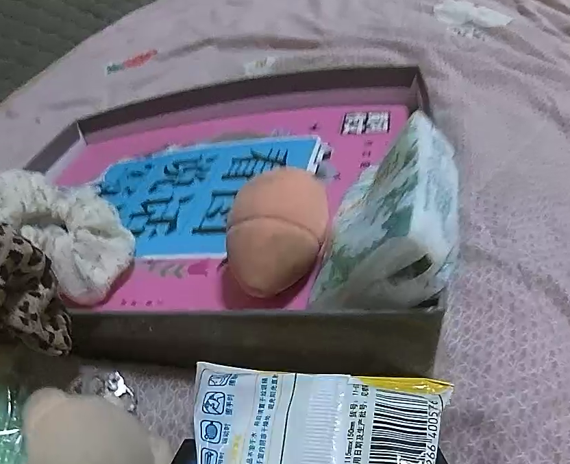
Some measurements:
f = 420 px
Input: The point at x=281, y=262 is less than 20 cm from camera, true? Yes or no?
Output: yes
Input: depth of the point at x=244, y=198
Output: 16.1 cm
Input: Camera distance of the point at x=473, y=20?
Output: 40.0 cm
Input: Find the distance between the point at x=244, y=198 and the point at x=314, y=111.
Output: 16.2 cm
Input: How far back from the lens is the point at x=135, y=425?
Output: 11.5 cm
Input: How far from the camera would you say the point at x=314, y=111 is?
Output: 30.0 cm
